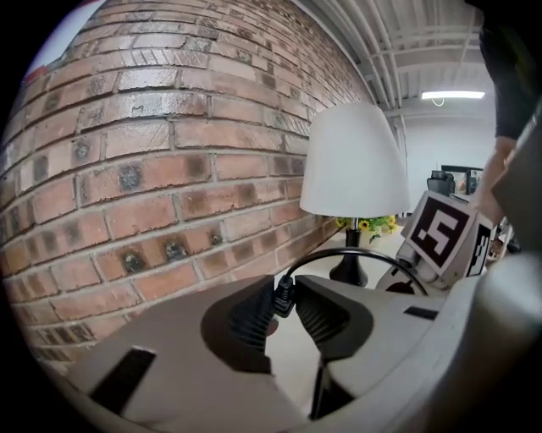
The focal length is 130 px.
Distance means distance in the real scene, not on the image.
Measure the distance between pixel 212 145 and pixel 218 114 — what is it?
2.61 inches

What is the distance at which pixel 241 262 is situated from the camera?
26.2cm

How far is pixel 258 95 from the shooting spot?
9.35 inches

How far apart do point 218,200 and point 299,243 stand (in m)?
0.27

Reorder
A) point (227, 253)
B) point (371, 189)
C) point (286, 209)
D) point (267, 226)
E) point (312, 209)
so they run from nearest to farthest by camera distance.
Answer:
point (371, 189), point (312, 209), point (227, 253), point (267, 226), point (286, 209)

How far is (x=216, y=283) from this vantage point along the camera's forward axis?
22.6cm

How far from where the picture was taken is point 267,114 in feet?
0.86

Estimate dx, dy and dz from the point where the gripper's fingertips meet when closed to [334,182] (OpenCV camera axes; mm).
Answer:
(66, -94, 53)

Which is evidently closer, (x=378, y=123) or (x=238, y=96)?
(x=378, y=123)

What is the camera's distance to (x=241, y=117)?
0.734ft

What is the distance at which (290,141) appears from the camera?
320mm

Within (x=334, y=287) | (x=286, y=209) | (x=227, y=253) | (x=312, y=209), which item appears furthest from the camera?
(x=286, y=209)

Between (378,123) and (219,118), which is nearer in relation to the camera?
(378,123)

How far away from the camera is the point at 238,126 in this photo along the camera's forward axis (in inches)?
8.75

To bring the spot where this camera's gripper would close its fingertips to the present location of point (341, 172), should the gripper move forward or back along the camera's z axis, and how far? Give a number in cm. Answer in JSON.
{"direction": "forward", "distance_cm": 4.8}

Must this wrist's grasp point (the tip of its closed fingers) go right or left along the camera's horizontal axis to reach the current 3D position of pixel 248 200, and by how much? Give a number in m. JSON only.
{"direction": "left", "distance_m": 0.073}

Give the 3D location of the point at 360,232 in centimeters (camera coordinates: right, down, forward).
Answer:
(16.9, 4.2, 24.2)

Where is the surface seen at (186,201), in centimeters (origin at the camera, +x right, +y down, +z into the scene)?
(-15.3, -1.8, 18.3)

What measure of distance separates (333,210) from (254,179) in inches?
6.84

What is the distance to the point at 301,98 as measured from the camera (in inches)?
13.04

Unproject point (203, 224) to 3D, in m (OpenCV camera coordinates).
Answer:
(-0.134, 0.021, 0.205)

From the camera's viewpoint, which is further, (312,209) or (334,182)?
(312,209)

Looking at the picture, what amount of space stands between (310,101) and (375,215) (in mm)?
453

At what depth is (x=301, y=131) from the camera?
34.3cm

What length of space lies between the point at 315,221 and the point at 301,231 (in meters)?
0.07

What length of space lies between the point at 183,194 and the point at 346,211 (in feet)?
0.80

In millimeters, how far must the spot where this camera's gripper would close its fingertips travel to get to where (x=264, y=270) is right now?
222
